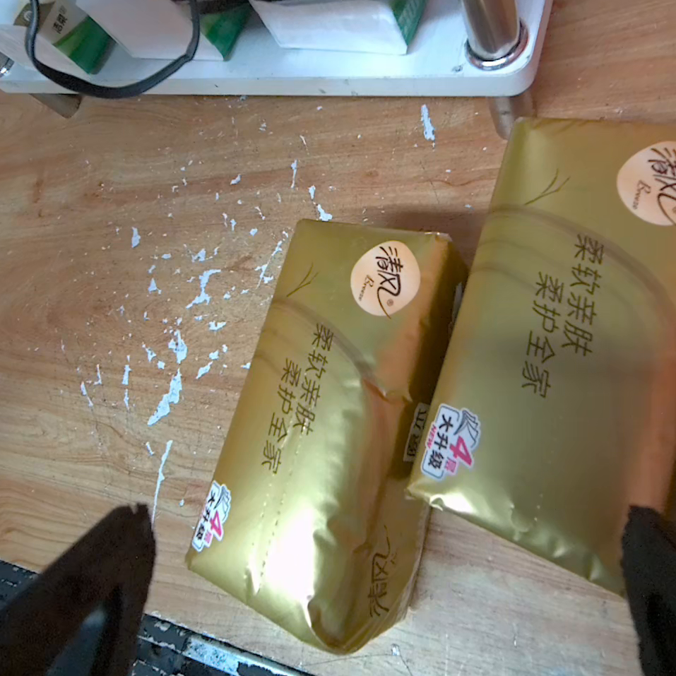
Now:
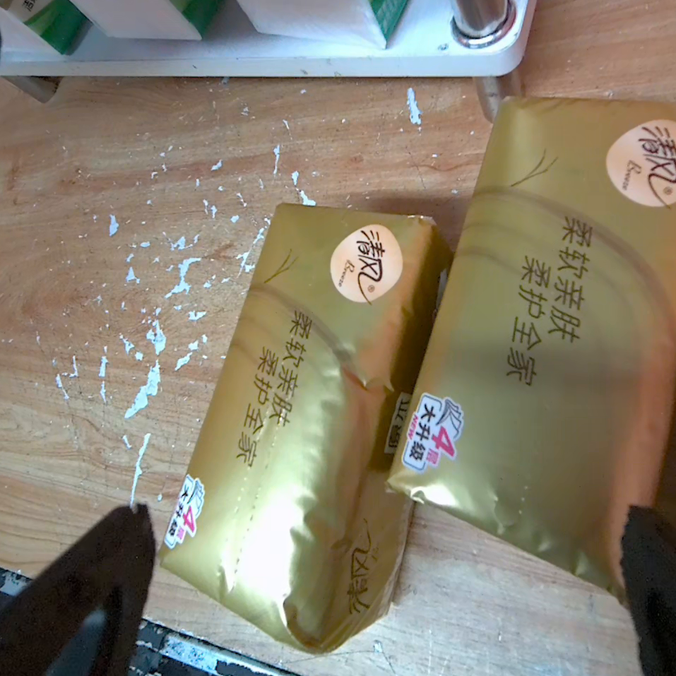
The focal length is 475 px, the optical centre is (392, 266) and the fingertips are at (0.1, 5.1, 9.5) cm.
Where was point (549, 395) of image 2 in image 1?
[562, 406]
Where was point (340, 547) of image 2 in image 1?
[362, 551]
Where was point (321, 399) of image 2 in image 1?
[342, 409]
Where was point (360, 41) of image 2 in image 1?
[378, 58]
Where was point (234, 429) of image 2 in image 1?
[258, 437]
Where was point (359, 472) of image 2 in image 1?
[379, 480]
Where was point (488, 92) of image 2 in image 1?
[500, 110]
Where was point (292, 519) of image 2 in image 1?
[315, 524]
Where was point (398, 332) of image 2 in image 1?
[416, 344]
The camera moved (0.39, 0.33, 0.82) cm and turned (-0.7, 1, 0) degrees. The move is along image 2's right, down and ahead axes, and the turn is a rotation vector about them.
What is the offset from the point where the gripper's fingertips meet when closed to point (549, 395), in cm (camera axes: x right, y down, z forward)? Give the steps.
Same point in image 1: (562, 406)
Lens distortion: small
With the camera's turn undone = (562, 406) rotated by (0.7, -1, 0) degrees = (552, 399)
Shift in y = 399 − 395 = 4 px, too small to triangulate
Depth by eye ≈ 15.6 cm
Right of the camera ≈ 5.2 cm
Down from the camera ≈ 3.9 cm
From the fingertips = (right, down, depth) − fingertips = (5.2, 3.9, 15.6) − (0.1, 5.1, 9.5) = (5.1, -1.2, 6.1) cm
Between the fingers? no
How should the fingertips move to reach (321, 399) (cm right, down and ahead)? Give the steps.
Same point in image 1: (342, 409)
Lens distortion: small
With the camera's turn undone = (342, 409) rotated by (0.7, -1, 0) degrees = (334, 403)
Shift in x = 334 − 321 = 13 px
Pixels from centre = 334 − 392 = -58 px
Depth = (focal length × move right − pixels from centre × move ahead) / shift = (475 × 0.39 − (-58) × 0.82) / 13 = (185.25 − (-47.56)) / 13 = 232.81 / 13 = 17.9 cm
Right of the camera ≈ -2.7 cm
Down from the camera ≈ 4.7 cm
From the fingertips = (right, down, depth) − fingertips = (-2.7, 4.7, 17.9) − (0.1, 5.1, 9.5) = (-2.8, -0.4, 8.4) cm
Between the fingers? no
